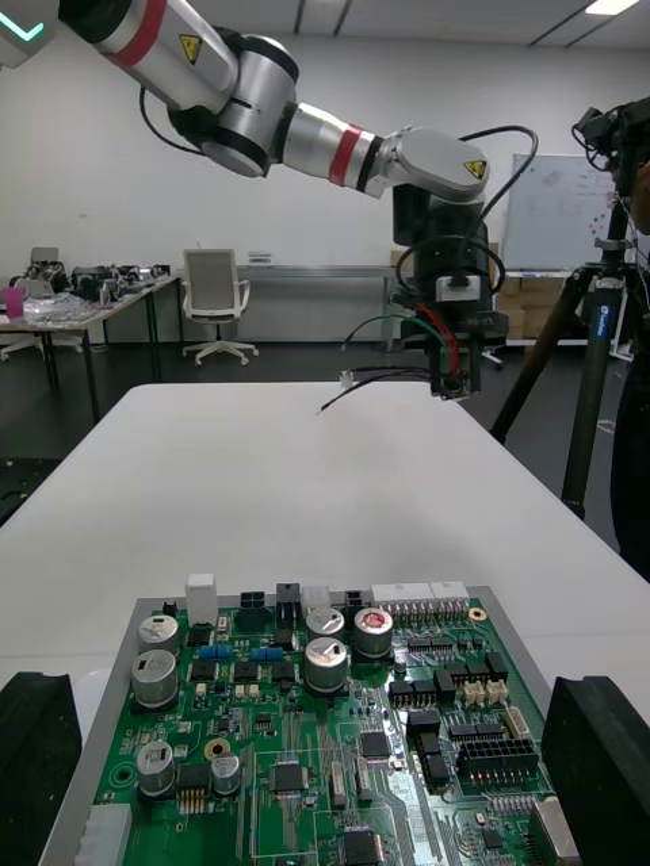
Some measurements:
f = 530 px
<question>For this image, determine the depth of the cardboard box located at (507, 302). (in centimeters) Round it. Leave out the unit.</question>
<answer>459</answer>
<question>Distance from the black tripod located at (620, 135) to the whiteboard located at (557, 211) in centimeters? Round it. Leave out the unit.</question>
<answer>378</answer>
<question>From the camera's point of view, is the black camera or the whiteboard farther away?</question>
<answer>whiteboard</answer>
